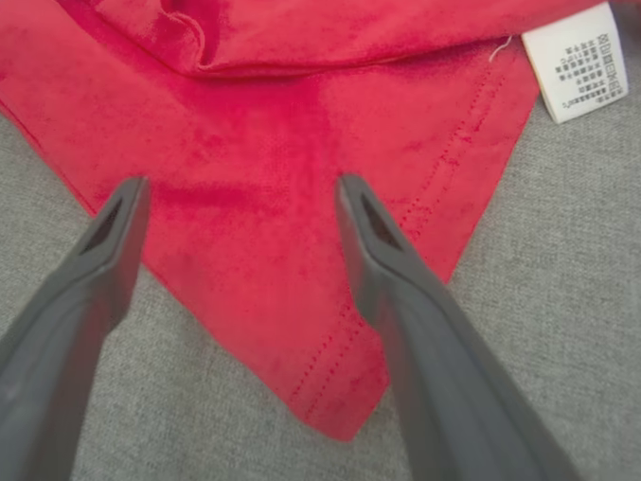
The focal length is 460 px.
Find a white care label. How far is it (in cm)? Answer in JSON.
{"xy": [579, 59], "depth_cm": 14.5}
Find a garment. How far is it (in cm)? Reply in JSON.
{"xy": [267, 57], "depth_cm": 16.1}
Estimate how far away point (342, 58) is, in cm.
15.8
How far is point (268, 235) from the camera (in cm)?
14.1
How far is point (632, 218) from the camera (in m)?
0.129
